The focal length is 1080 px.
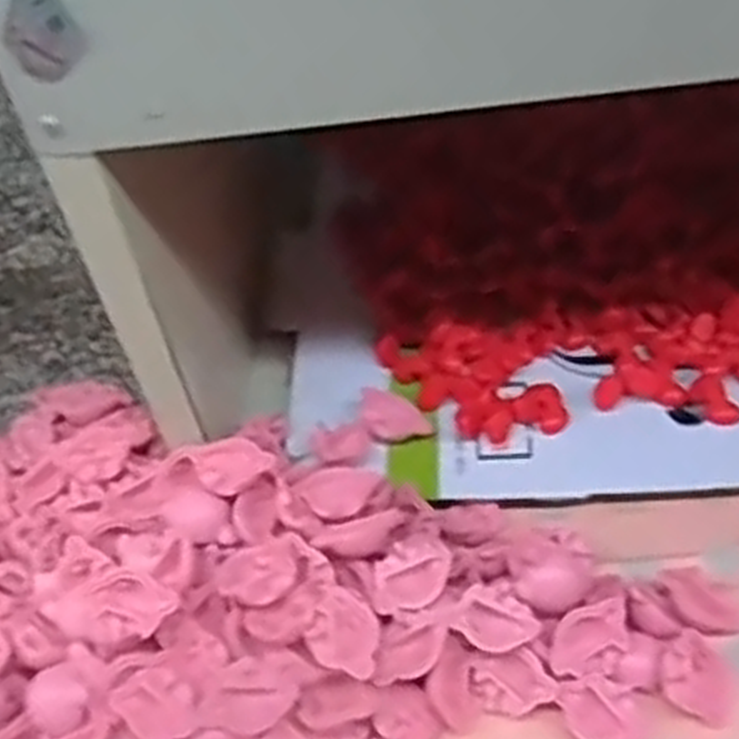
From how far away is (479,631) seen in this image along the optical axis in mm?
440

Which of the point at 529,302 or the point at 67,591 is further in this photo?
the point at 529,302

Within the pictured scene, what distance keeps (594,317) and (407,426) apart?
0.114 m

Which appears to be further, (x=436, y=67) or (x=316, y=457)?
(x=316, y=457)

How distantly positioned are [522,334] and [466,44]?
23.2cm

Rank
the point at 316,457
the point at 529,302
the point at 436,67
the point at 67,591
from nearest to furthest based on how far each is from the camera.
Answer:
the point at 436,67, the point at 67,591, the point at 316,457, the point at 529,302

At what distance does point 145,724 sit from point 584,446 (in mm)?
240

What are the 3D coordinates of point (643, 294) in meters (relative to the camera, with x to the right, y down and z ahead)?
(0.144, -0.039, 0.565)

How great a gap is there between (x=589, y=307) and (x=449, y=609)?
0.190 m

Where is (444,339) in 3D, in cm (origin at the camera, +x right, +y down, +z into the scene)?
(3.8, -1.5, 54.6)

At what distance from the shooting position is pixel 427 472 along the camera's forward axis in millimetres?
518

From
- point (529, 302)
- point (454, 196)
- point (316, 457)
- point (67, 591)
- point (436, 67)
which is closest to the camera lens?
point (436, 67)

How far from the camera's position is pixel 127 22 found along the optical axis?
1.133 ft

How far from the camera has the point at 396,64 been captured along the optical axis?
35.6cm

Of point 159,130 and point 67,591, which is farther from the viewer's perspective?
point 67,591

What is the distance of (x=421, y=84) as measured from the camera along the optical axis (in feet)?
1.179

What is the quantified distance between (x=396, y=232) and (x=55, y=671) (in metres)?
0.289

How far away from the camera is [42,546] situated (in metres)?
0.488

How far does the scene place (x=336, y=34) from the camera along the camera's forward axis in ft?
1.145

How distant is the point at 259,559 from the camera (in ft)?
1.477

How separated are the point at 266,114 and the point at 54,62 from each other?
6.9 cm

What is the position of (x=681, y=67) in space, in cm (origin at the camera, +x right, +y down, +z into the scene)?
(10.0, -9.6, 35.0)

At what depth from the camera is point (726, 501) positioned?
0.508m
